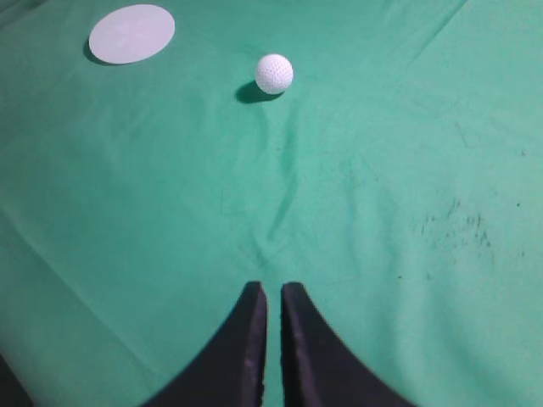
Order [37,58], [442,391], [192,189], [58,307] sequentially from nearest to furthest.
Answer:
[442,391] → [58,307] → [192,189] → [37,58]

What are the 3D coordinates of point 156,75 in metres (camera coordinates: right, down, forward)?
(-0.146, -0.142, 0.522)

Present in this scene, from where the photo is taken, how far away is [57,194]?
42.6 centimetres

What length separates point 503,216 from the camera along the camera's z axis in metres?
0.320

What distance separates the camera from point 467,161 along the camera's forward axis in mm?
357

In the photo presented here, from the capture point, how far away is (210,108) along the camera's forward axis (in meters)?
0.462

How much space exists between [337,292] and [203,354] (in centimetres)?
24.0

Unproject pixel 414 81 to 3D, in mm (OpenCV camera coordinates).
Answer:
(144, -109, 428)

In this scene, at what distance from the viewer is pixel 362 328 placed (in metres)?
0.287

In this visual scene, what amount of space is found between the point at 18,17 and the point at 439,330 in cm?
78.1

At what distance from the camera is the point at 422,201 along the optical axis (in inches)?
13.42

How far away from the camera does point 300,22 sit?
0.533 m

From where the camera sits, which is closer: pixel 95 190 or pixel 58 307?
pixel 58 307

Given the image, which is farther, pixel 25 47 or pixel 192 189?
pixel 25 47

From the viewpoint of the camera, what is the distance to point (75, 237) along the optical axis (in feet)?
1.272

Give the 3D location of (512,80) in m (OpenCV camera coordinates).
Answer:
(0.230, -0.103, 0.404)

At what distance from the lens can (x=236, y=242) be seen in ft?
1.148

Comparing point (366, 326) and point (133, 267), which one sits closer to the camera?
point (366, 326)

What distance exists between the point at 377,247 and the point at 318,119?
0.156 m

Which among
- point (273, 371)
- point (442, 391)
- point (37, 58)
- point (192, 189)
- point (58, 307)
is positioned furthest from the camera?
point (37, 58)

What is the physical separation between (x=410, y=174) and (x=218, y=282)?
186 mm

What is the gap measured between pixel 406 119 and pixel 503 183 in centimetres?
10.5
